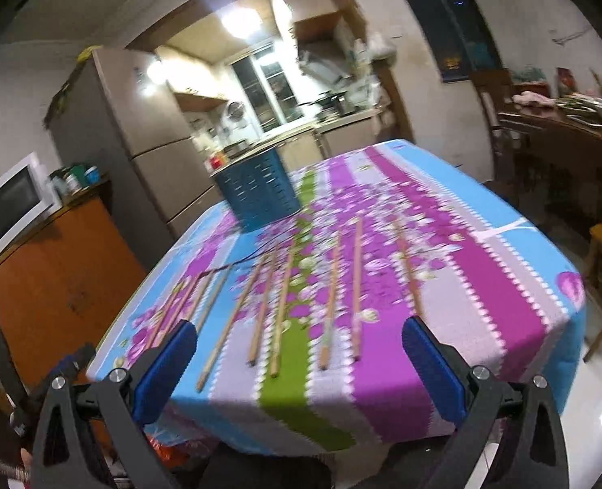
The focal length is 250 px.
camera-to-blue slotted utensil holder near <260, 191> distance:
18.8 inches
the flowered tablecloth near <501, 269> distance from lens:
7.3 inches
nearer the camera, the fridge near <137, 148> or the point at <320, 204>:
The point at <320, 204>
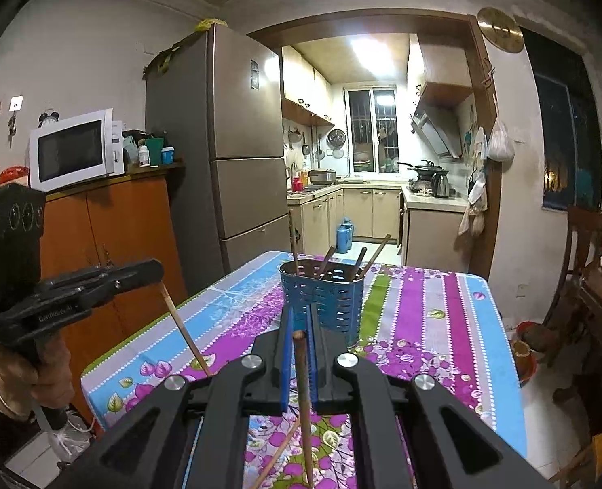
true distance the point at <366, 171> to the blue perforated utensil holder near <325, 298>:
136.2 inches
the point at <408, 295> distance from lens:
22.7 inches
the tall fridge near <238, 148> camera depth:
41.7 inches
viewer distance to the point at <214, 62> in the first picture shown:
109.4 inches
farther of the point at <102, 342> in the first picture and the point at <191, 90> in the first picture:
The point at <191, 90> in the first picture
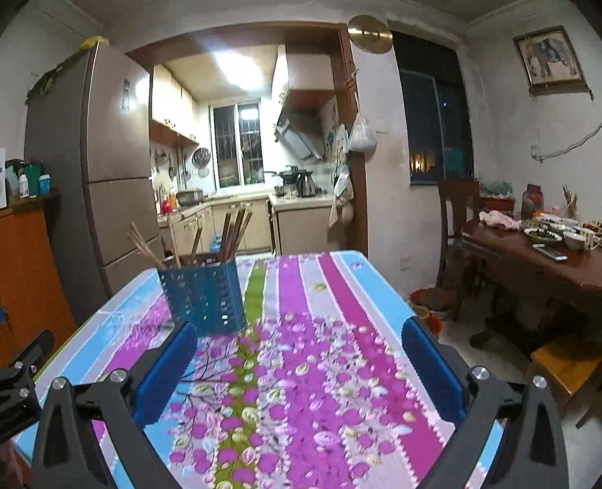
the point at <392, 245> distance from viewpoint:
66.9 inches
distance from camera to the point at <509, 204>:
56.8 inches
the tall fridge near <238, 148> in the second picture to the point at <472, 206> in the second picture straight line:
54.9 inches
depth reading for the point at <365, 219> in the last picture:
63.9 inches
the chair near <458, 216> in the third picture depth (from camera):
66.3 inches
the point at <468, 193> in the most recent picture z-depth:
64.0 inches
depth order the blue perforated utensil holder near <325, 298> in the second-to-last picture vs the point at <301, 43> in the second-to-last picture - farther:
The point at <301, 43> in the second-to-last picture
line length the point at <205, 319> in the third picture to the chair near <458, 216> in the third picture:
76.6 inches
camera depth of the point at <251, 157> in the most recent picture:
140.5 inches
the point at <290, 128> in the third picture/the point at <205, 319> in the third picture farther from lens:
The point at <290, 128> in the third picture
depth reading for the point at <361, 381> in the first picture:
6.5 inches
